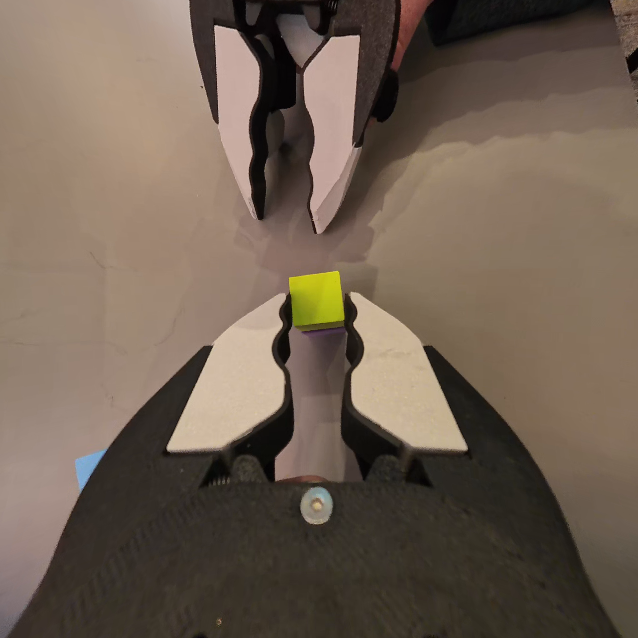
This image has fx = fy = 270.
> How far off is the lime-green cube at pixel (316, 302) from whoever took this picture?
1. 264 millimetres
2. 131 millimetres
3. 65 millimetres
2. 131 millimetres
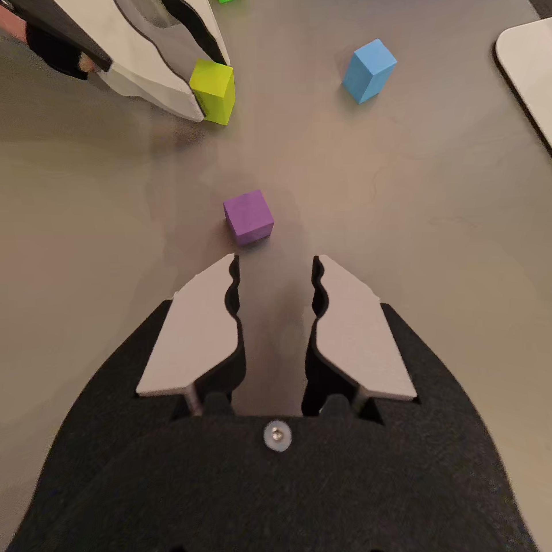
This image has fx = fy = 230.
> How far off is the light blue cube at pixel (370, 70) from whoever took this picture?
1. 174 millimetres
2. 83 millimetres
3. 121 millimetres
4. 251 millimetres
1. 174 millimetres
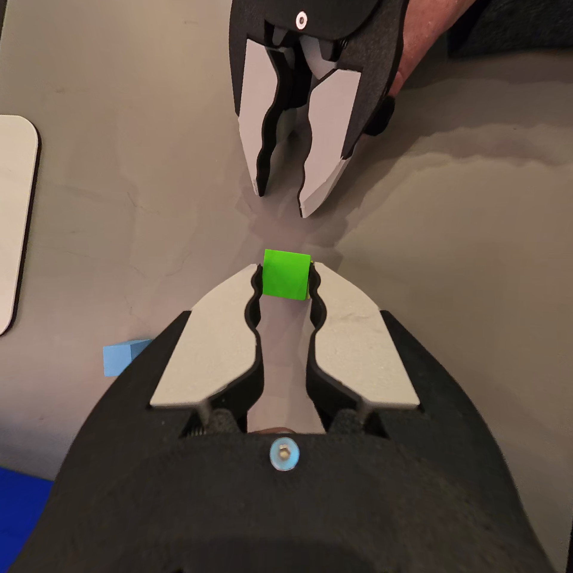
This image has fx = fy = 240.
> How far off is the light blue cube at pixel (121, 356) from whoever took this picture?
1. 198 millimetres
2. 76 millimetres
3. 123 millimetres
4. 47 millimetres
1. 198 millimetres
